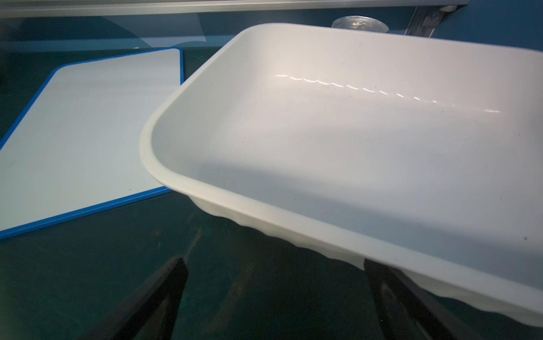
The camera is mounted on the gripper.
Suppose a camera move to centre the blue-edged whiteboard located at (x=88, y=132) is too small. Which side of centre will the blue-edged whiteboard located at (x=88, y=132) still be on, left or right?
left
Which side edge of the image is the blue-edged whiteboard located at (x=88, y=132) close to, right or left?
left
